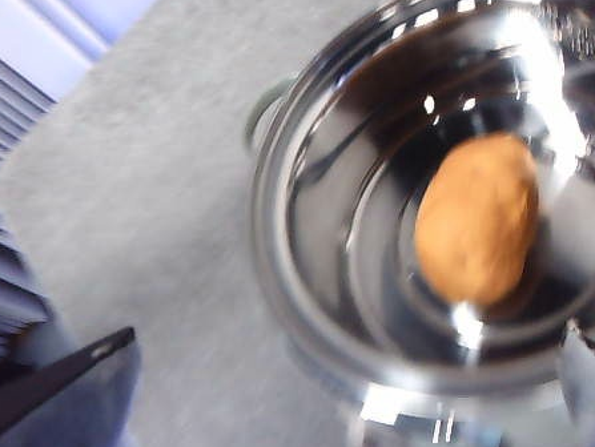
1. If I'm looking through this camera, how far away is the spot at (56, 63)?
about 135.5 cm
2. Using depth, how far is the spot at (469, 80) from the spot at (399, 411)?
about 20.3 cm
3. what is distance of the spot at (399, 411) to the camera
about 25.8 cm
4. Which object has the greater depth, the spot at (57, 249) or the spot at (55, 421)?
the spot at (57, 249)
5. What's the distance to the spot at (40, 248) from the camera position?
about 62.0 cm
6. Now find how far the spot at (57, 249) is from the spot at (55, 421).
about 54.1 cm
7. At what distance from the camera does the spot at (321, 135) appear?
about 35.1 cm
